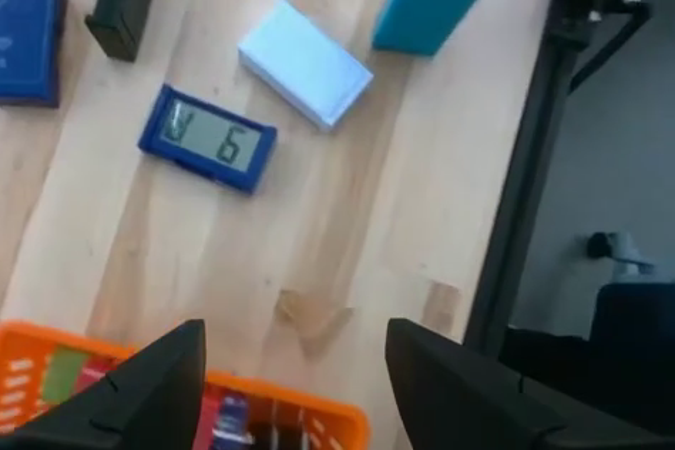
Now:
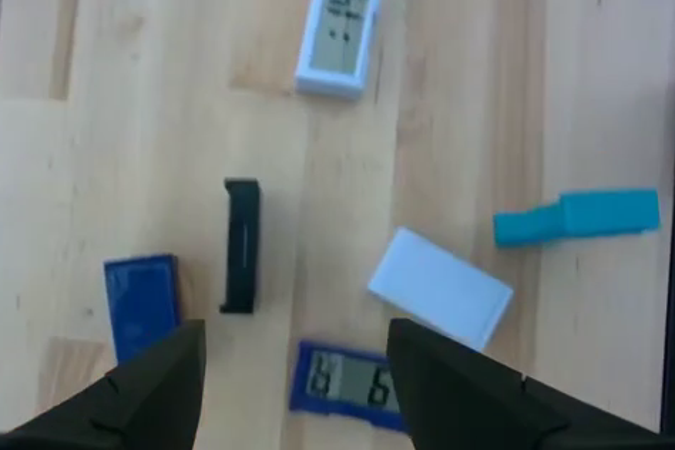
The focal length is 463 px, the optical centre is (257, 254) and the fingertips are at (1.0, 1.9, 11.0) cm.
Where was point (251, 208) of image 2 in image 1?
out of view
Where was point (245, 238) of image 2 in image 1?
out of view
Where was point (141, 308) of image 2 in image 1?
[17, 21]
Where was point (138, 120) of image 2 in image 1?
out of view
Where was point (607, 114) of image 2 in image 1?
out of view
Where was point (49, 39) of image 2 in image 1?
out of view
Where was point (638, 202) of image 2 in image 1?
out of view
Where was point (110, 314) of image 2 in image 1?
out of view
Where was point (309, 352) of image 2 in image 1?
[170, 98]
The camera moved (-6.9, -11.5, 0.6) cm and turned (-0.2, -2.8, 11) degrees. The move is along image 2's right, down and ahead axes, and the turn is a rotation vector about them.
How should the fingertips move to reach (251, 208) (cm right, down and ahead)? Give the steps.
In image 1: out of view, so can't triangulate
Estimated depth: about 20.3 cm
Right of the camera = (x - centre x) * depth / focal length = (251 - 257) * 20.3 / 463 = -0.3 cm
Down from the camera = (y - centre y) * depth / focal length = (208 - 254) * 20.3 / 463 = -2.0 cm
From the fingertips = (right, down, depth) - fingertips = (-0.3, -2.0, 20.3) - (1.0, 1.9, 11.0) = (-1.3, -3.9, 9.3) cm
Between the fingers? no
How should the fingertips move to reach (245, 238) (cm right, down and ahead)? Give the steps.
In image 1: out of view, so can't triangulate
Estimated depth: about 20.2 cm
Right of the camera = (x - centre x) * depth / focal length = (245 - 257) * 20.2 / 463 = -0.5 cm
Down from the camera = (y - centre y) * depth / focal length = (238 - 254) * 20.2 / 463 = -0.7 cm
From the fingertips = (right, down, depth) - fingertips = (-0.5, -0.7, 20.2) - (1.0, 1.9, 11.0) = (-1.5, -2.6, 9.2) cm
Between the fingers? no
